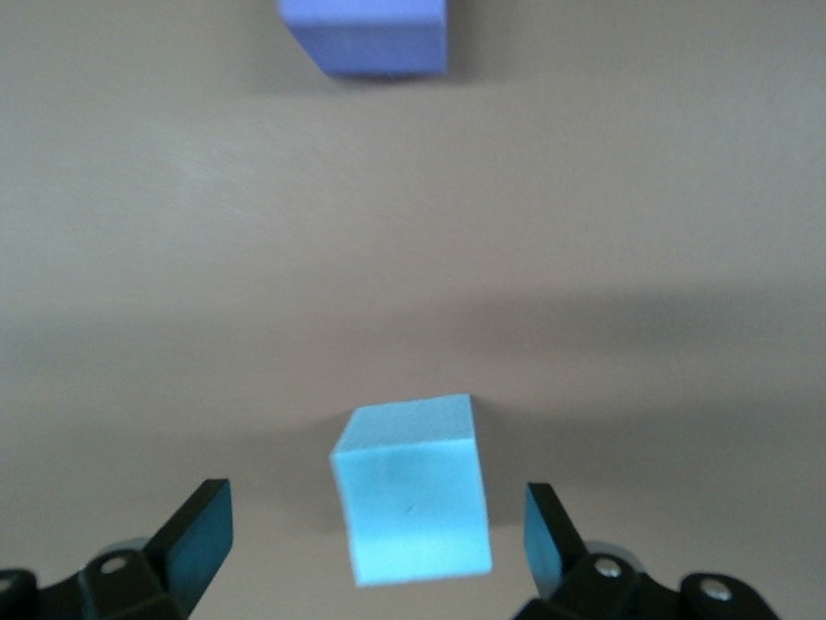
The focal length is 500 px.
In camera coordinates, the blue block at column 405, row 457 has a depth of 19.6 cm.
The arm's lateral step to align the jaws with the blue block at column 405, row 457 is 0.7 cm right.
